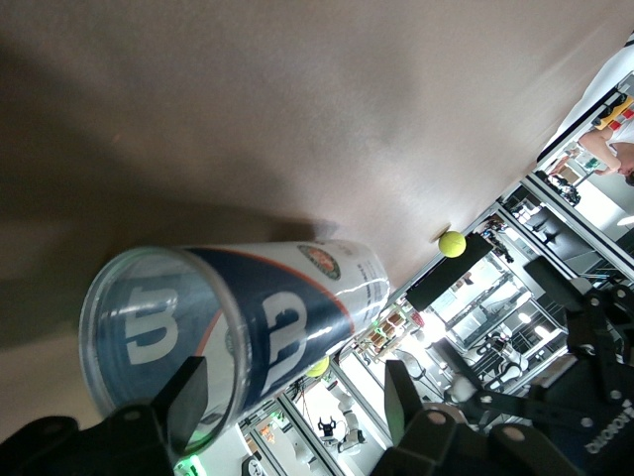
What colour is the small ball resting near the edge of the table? The ball is yellow-green.
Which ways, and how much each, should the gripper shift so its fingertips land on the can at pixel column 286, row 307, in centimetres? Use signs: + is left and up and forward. [0.2, 4.0, -2.0]
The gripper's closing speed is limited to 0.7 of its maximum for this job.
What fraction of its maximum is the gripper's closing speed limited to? The closing speed is limited to 0.7 of its maximum.
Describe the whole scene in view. A clear-lidded cylindrical container stands on a smooth tabletop close to a dark gripper, with the view tilted so the table fills the upper left. Small round balls sit further back. Behind the table is a bright workspace with metal frames, robot arms and a person off to the side.
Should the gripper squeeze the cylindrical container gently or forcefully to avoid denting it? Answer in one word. Gently
